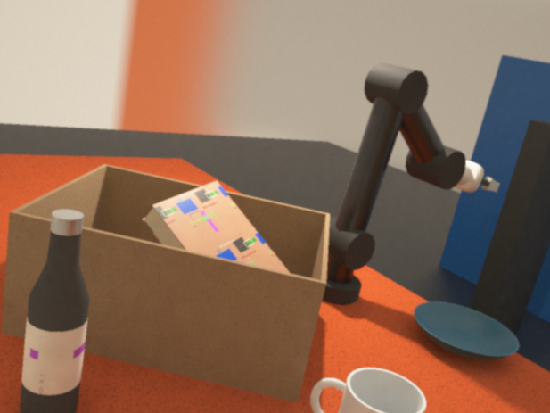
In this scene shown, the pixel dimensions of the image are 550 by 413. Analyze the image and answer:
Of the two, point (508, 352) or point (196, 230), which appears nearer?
point (196, 230)

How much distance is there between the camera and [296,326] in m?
0.71

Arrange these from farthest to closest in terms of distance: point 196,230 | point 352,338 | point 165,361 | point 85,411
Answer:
point 352,338
point 196,230
point 165,361
point 85,411

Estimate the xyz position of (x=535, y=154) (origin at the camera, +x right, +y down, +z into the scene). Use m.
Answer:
(1.081, -0.215, 2.371)

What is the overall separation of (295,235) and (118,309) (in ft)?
1.18

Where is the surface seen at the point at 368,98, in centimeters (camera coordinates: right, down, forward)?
(16.5, -19.0, 100.8)

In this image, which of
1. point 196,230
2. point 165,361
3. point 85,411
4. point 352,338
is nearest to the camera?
point 85,411

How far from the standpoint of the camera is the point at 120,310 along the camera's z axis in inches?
28.71

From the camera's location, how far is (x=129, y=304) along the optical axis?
725mm

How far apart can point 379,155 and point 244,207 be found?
249 mm

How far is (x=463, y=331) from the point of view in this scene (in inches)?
40.48

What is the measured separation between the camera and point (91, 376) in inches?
27.80

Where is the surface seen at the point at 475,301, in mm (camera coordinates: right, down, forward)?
(915, 435, 2606)

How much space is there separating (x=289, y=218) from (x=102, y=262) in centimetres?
36.2

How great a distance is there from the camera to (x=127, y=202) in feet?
3.29

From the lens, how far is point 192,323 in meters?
0.72

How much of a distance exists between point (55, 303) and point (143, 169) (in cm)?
110.3

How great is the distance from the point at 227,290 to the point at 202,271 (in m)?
0.04

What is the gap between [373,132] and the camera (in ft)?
3.24

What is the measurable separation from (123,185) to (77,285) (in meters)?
0.43

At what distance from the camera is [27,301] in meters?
0.74

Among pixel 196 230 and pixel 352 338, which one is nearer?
pixel 196 230
